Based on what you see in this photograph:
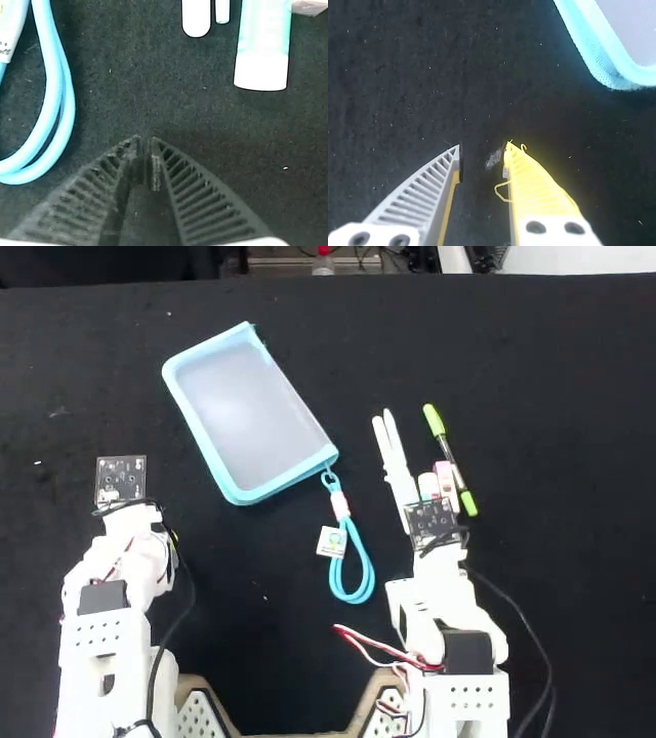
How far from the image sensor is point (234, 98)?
0.150 metres

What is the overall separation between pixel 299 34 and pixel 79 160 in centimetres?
11.5

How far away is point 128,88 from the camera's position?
0.148 metres

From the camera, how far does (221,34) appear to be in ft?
0.483

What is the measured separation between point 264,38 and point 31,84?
0.330 ft

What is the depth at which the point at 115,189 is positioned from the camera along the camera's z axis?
104mm

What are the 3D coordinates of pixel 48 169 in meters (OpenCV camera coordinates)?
(-0.049, 0.020, 0.142)

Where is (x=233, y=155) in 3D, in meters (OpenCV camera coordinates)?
(0.032, 0.015, 0.152)

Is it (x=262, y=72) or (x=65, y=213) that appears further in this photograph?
(x=262, y=72)

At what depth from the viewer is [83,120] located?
0.148 meters

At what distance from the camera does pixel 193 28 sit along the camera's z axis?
139 millimetres

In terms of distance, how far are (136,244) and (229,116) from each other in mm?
70

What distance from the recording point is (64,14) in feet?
0.478

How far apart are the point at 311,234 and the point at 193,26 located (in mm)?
108

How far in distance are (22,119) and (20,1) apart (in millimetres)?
50

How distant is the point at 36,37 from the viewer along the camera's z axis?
0.471ft

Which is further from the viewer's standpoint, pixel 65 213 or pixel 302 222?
pixel 302 222

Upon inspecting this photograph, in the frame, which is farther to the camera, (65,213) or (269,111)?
(269,111)

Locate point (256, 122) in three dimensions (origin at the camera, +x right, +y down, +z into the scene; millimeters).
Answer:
(42, 0, 151)

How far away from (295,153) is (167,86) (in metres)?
0.066

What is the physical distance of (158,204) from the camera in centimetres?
14.6
